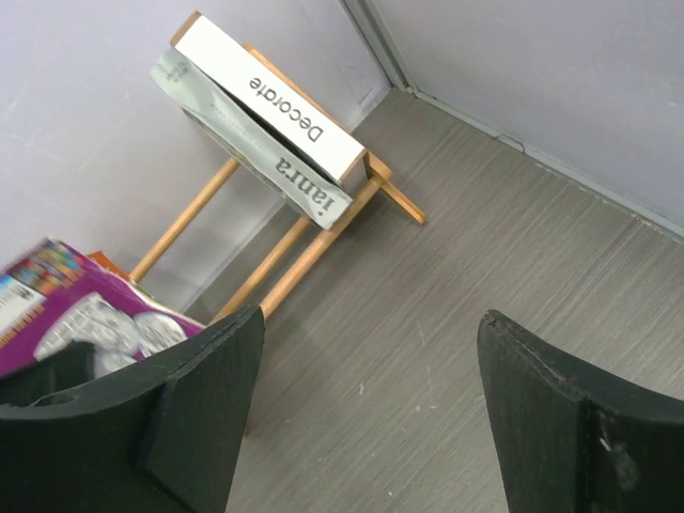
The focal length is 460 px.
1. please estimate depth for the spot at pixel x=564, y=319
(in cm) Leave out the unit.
43.9
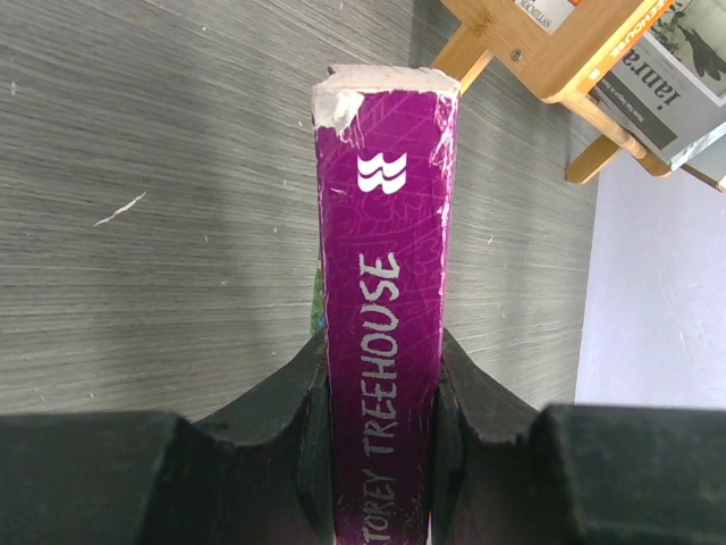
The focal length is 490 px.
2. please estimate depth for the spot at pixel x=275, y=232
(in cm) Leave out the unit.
27.8
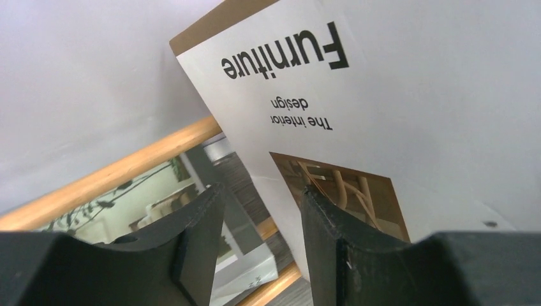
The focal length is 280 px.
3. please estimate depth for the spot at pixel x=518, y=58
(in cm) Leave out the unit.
6.2
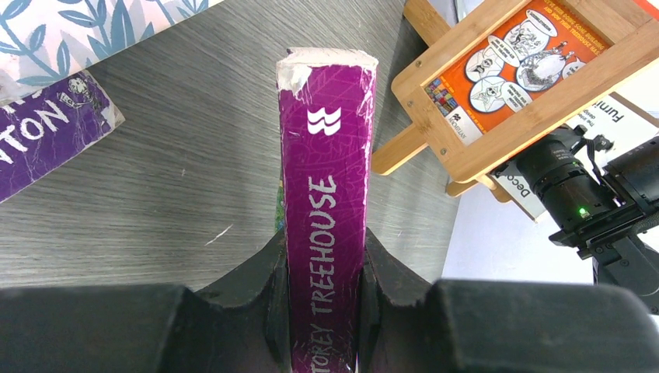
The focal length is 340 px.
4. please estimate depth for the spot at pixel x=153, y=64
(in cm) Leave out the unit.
18.3
